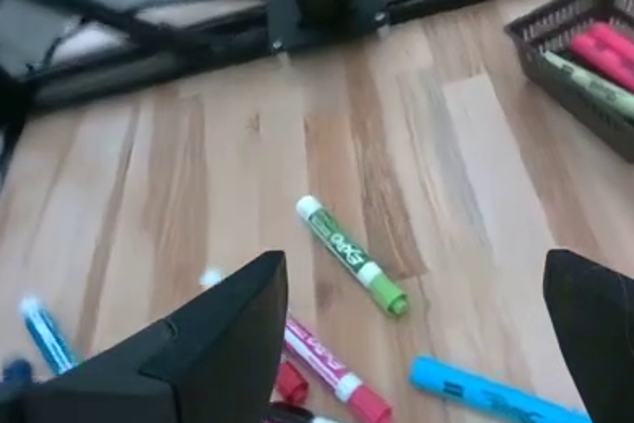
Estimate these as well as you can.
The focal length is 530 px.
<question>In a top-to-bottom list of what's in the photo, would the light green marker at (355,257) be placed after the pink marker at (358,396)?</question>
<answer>No.</answer>
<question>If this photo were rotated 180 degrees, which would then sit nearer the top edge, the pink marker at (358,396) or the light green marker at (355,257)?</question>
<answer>The pink marker.</answer>
